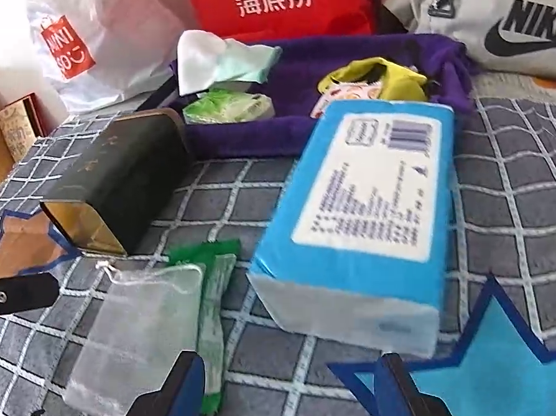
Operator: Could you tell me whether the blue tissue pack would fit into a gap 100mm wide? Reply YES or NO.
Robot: YES.
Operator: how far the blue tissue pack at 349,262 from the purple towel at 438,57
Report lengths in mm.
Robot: 302
